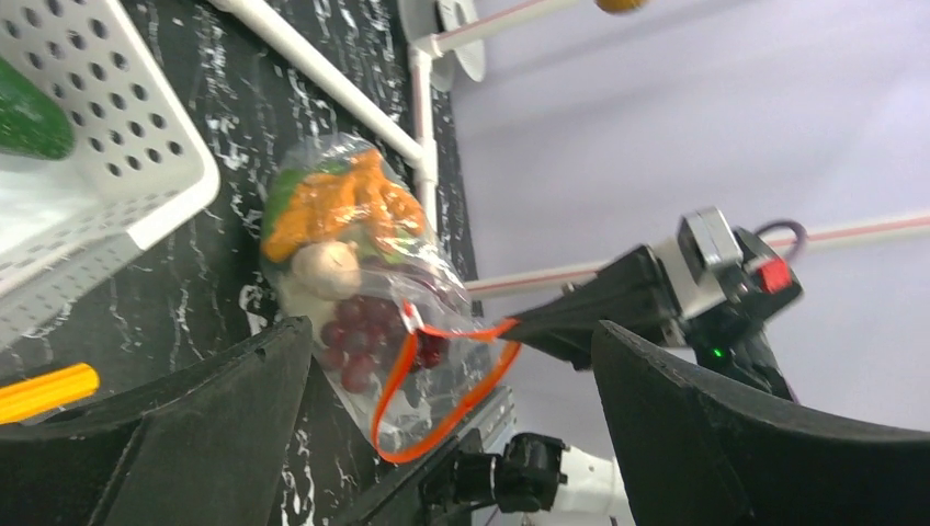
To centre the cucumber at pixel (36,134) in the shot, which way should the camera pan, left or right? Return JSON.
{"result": "left"}
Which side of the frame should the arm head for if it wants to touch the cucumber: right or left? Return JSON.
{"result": "left"}
